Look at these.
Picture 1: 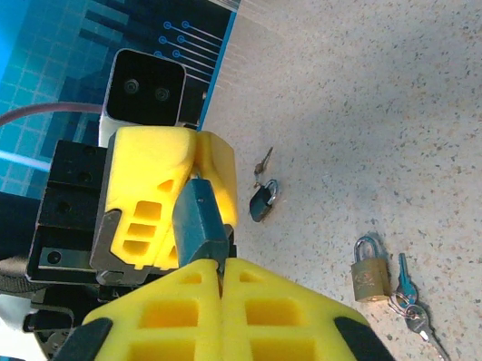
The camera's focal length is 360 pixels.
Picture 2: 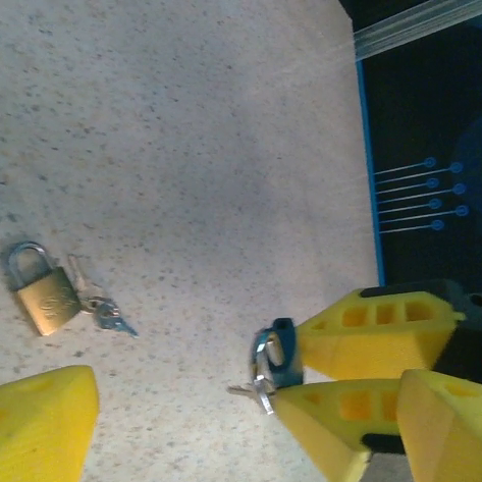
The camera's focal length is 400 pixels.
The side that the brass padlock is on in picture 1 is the right.
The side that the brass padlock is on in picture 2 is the left.
